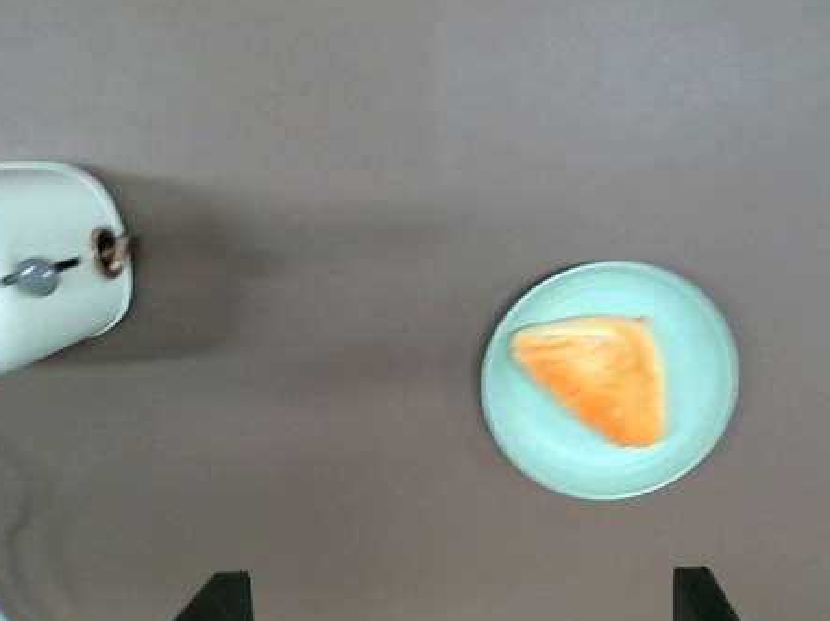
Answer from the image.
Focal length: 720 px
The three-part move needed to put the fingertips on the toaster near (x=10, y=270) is 30 centimeters to the left, 5 centimeters up and 28 centimeters forward.
